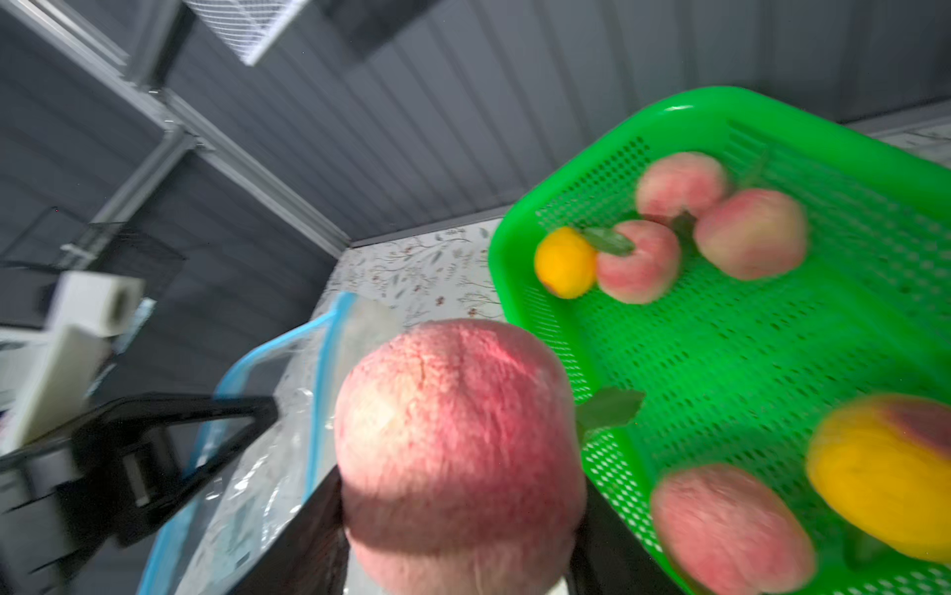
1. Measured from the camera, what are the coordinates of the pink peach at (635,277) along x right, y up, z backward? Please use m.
(0.157, 0.012, -0.298)
